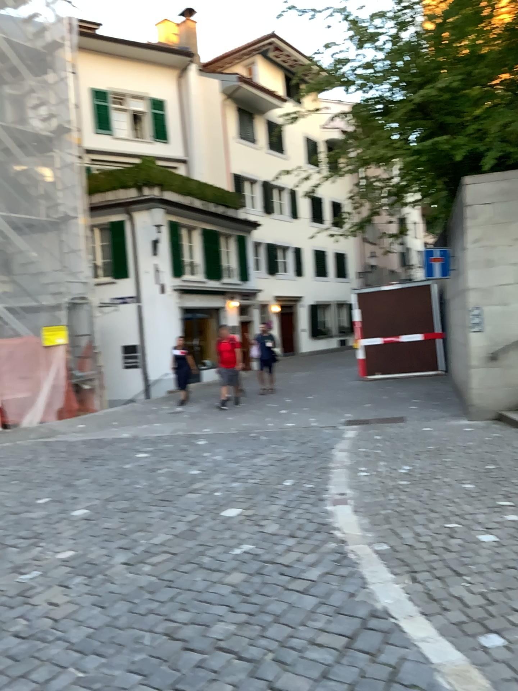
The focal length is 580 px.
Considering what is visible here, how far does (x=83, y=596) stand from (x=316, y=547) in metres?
1.47

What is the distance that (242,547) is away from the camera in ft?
12.7

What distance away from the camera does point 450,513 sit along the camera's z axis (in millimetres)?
4191

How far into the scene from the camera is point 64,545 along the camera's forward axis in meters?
4.11

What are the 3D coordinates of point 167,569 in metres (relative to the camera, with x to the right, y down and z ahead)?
(-0.56, 1.43, 3.57)

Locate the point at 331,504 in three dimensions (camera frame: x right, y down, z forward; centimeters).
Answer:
(60, 135, 468)

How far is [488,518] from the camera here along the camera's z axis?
13.1 ft

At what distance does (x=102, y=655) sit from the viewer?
8.63 ft

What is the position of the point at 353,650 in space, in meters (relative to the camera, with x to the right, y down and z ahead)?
(0.42, 1.39, 2.56)

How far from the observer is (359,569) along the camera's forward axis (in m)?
3.40

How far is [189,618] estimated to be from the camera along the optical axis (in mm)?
2928

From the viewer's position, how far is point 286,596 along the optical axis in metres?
3.11

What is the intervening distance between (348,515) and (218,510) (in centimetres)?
107

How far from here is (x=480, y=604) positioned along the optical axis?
283cm
